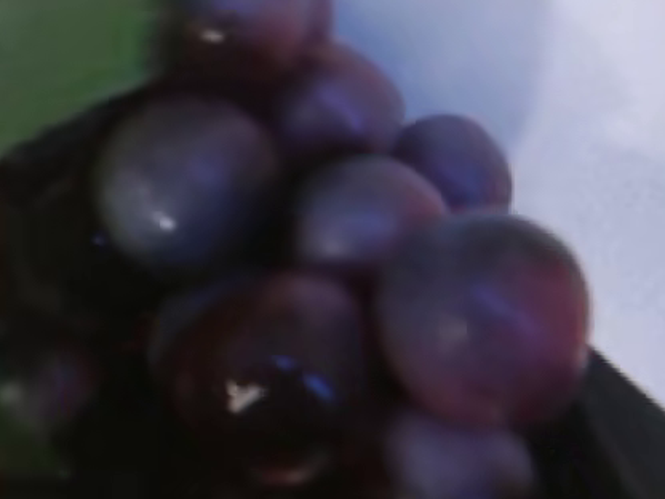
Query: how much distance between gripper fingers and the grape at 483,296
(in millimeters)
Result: About 51 mm straight-line.
